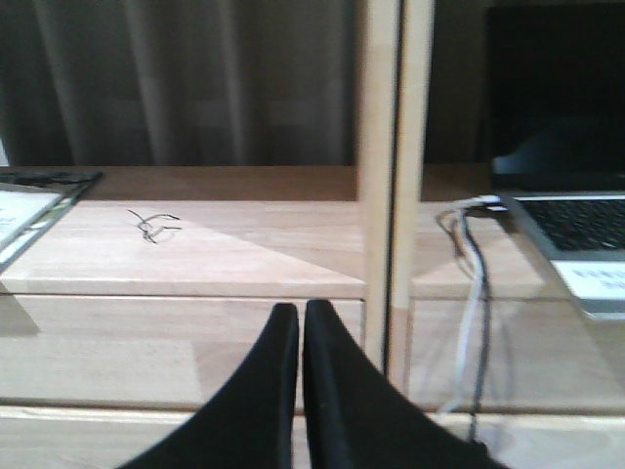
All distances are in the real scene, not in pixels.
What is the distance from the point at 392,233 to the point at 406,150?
0.248 ft

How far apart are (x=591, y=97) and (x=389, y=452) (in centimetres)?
63.2

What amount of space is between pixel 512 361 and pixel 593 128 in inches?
11.81

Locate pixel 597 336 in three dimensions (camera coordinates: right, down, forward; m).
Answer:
(0.271, 0.113, 0.447)

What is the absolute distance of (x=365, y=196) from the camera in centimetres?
43.3

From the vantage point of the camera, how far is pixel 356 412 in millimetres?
71

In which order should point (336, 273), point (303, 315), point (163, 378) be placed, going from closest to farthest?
1. point (303, 315)
2. point (336, 273)
3. point (163, 378)

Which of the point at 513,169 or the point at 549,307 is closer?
the point at 549,307

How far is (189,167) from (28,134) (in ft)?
0.977

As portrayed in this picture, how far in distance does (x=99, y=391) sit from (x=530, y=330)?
0.436 m

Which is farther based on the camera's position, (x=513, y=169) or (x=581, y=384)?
(x=513, y=169)

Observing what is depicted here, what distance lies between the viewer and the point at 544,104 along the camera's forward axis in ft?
1.886

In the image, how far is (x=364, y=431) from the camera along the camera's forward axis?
0.066m

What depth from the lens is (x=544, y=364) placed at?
464 mm

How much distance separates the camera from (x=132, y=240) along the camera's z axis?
1.682 ft

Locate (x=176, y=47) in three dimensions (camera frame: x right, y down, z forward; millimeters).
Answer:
(-184, -245, 714)

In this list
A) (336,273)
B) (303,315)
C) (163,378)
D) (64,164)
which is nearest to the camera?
(303,315)

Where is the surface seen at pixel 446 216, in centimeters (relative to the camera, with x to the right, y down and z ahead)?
(16.4, 0.3, 54.5)

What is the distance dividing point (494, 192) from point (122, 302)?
0.424 m

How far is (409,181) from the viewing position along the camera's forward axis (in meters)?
0.391

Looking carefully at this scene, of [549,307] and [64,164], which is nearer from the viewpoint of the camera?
[549,307]

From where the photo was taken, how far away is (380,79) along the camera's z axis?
0.357 metres

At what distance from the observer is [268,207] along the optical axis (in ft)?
1.891
